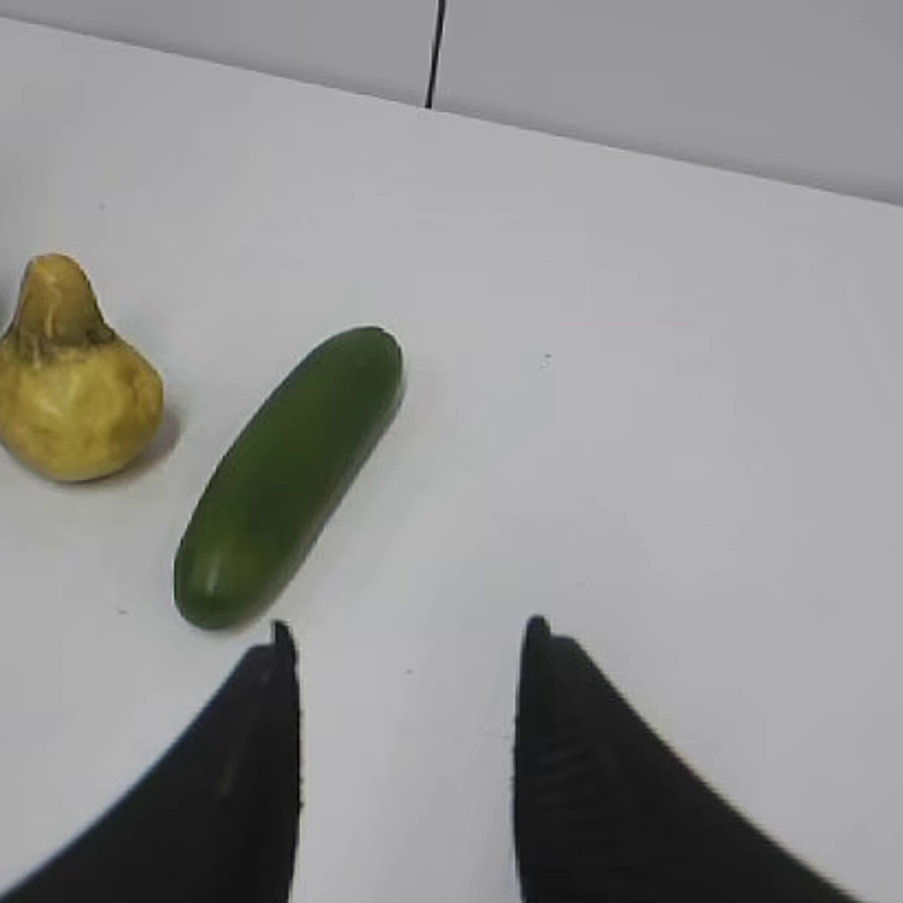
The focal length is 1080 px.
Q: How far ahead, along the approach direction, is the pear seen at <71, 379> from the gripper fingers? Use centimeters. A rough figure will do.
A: 31cm ahead.
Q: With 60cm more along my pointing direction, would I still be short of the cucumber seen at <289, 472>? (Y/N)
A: N
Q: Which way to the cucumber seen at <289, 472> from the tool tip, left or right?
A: Looks like left.
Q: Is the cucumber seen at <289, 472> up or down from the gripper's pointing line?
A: Shift down.
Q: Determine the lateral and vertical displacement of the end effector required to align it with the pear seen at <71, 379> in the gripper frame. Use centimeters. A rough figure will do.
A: Shift 13cm left and 6cm down.
